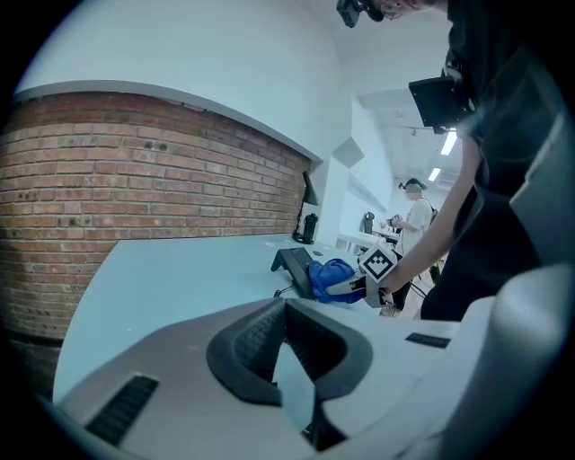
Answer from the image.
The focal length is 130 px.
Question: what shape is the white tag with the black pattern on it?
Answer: square

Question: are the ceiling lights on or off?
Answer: switched on

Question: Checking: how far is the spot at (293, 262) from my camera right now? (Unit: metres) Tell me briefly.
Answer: Looks like 0.43m.

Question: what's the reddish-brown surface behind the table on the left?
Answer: it's a brick wall.

